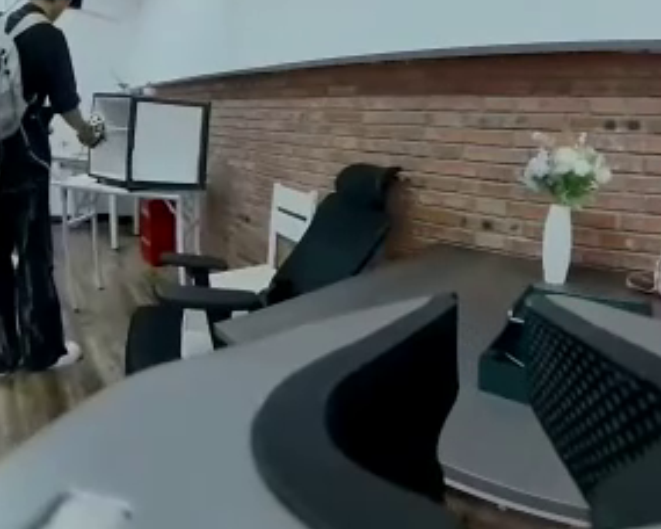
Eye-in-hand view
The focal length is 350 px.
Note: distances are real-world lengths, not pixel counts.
What's the straight distance from the spot at pixel (212, 89) over to the spot at pixel (198, 251)? Reply in plain English. Answer: Around 104.6 cm, point to point.
Looking at this photo, would you say the spot at pixel (488, 24) is nearer to the camera than the spot at pixel (314, 193)? Answer: Yep.
Between the spot at pixel (576, 54) and the spot at pixel (504, 133), which is at greater depth? Reply in plain English. Answer: The spot at pixel (504, 133) is more distant.
i need the depth for the spot at pixel (212, 89)
Reply in plain English. Answer: That's 229.4 cm.
